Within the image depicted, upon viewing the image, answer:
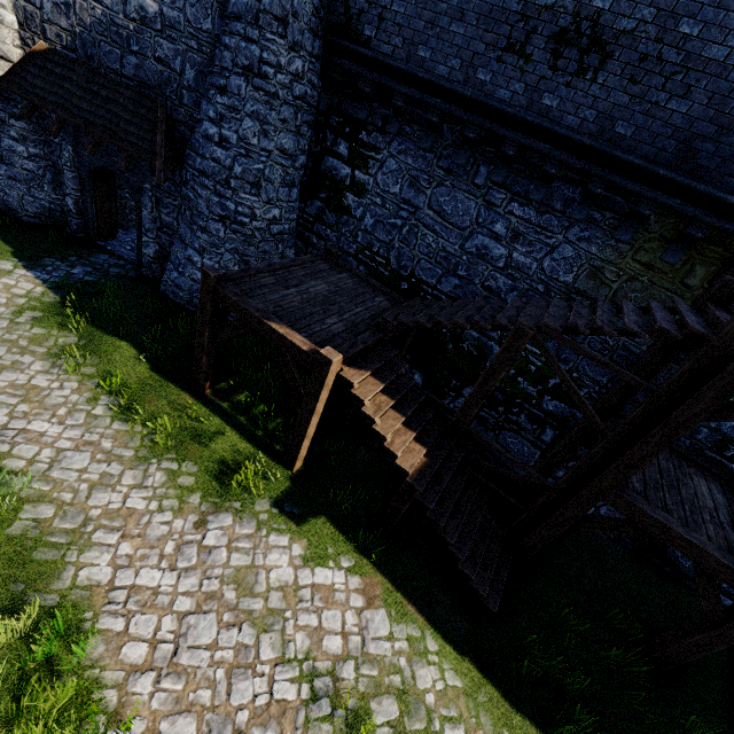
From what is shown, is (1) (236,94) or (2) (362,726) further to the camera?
(1) (236,94)

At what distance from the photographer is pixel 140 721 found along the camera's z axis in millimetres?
4496

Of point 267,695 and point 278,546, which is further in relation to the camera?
point 278,546

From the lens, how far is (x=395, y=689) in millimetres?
5582

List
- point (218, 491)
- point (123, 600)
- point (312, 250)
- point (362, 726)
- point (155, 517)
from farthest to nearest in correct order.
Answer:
1. point (312, 250)
2. point (218, 491)
3. point (155, 517)
4. point (123, 600)
5. point (362, 726)

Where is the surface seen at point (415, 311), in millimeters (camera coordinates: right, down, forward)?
(1067, -1217, 8031)

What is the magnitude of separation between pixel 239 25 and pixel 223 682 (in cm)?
1224

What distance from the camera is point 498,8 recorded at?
7199mm

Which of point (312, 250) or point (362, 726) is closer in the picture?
point (362, 726)

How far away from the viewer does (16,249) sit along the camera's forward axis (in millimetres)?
11328

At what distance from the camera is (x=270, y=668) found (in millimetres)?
5340

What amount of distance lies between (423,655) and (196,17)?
1403 centimetres

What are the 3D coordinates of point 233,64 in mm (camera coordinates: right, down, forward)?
(-3060, -6922, 8406)

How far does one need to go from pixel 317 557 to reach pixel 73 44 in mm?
14542

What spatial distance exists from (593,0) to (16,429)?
43.0 ft

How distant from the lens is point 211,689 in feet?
16.3

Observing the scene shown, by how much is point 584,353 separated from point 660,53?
540 centimetres

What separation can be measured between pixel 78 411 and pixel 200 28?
9.20m

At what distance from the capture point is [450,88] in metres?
8.05

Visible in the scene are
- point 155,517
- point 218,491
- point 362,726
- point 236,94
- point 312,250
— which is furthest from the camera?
point 312,250

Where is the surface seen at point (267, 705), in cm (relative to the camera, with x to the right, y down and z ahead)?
(-135, 462, 501)

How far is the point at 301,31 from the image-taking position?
823 cm

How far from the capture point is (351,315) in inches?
315
